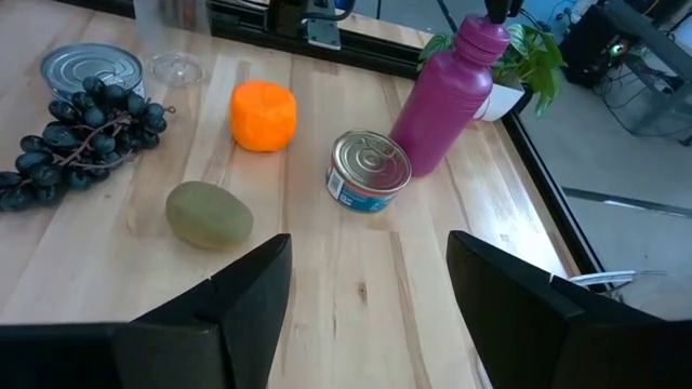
(1) If the orange fruit at pixel x=263, y=120 is to end up where the purple bottle at pixel x=452, y=88 is now, must it go left or right in the camera view?
Solution: right
(2) Which piece, right or left, would the green fruit at pixel x=208, y=215 land in if the picture were sliced top to bottom at a point between the tin can at pixel x=369, y=173 and the green fruit at pixel x=208, y=215?
Solution: left
(3) With x set to the orange fruit at pixel x=263, y=120's center column, would img[:, x:] contain the tin can at pixel x=369, y=173's center?
Solution: yes
(4) Where would the green fruit at pixel x=208, y=215 land, top or bottom, once the image is given a quarter-turn clockwise?
Solution: top
(5) If only the right half of the picture were kept, would the purple bottle at pixel x=452, y=88 be cropped out?
Solution: no
